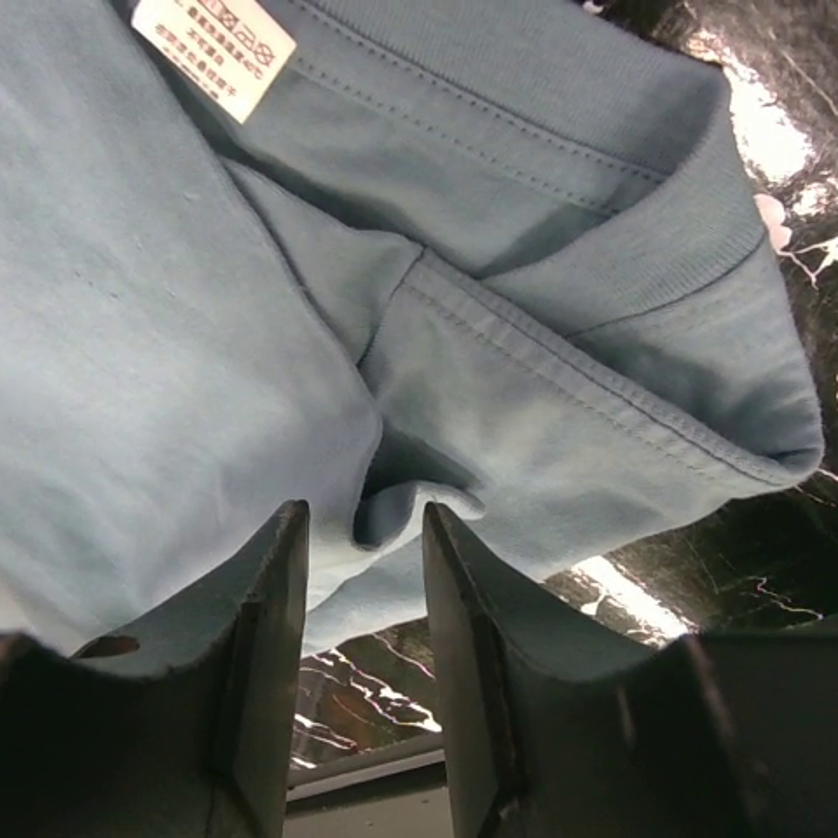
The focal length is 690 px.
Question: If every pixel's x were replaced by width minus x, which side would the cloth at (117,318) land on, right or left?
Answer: right

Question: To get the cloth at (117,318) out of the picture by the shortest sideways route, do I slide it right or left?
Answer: left

